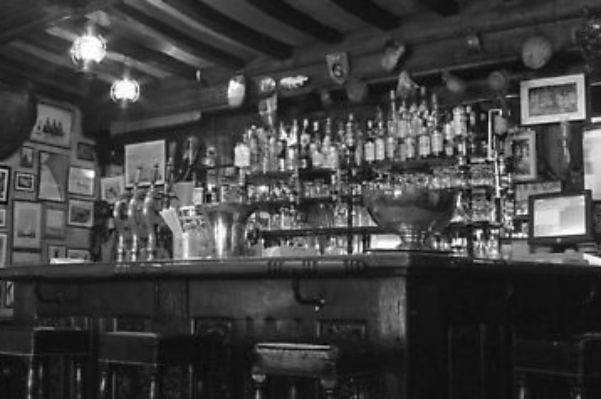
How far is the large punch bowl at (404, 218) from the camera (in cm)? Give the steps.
Endpoints: (364, 205), (456, 205)
Physical size ≈ 37.2 cm
Size in pixels = 456 − 364 = 92 px
Focal length ≈ 800 px
Distance = focal length × physical size / size in pixels = 800 × 37.2 / 92 = 323.5 cm
